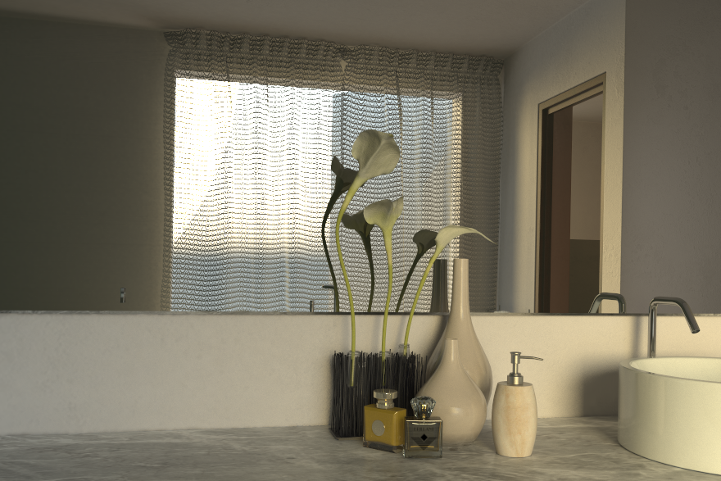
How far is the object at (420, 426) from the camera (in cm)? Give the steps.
Edge pixels: (423, 396), (422, 457)
True size: about 9.3 cm
Size in pixels = sqrt((423 - 422)^2 + (457 - 396)^2) = 61 px
Focal length: about 730 px
Distance from the camera = focal length * true size / size in pixels = 730 * 9.3 / 61 = 111.3 cm
